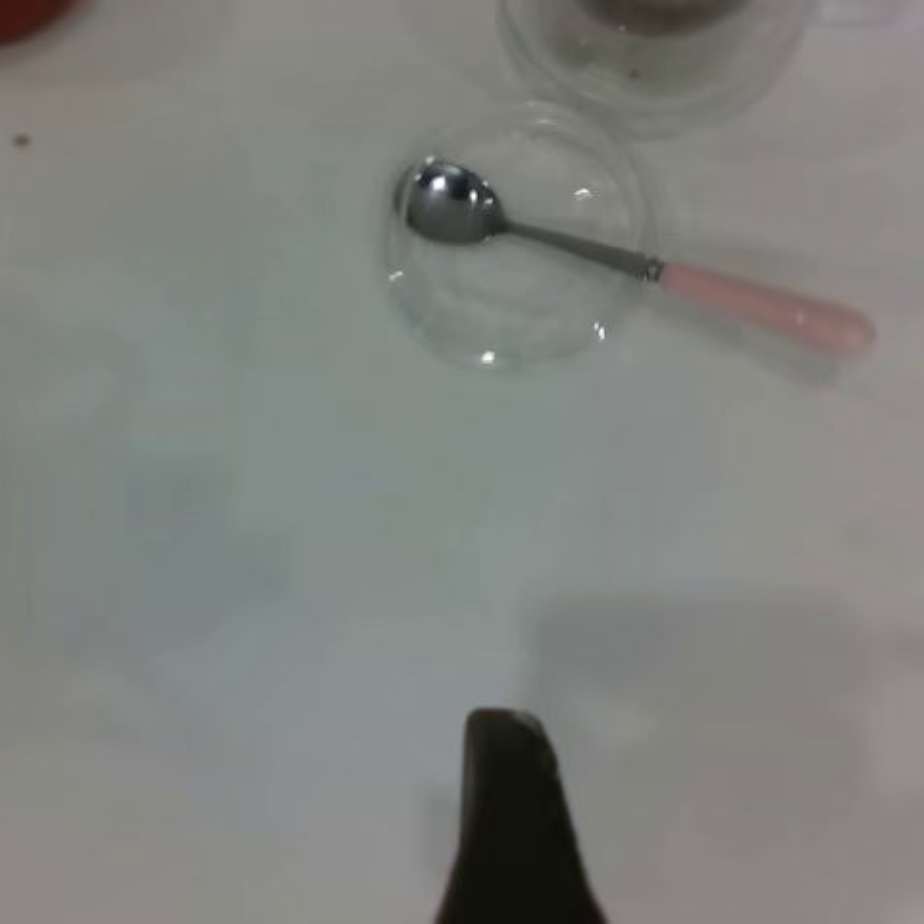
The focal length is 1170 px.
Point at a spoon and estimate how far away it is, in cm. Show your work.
Location: (453, 206)
Edges: (407, 190), (871, 345)
Size in the image = sqrt((871 - 407)^2 + (345 - 190)^2) = 489 px
Real size ≈ 14.8 cm
Depth = focal length * real size / size in the image = 1170 * 14.8 / 489 = 35.4 cm
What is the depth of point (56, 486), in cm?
39.1
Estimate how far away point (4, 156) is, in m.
0.41
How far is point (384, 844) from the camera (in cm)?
35.9
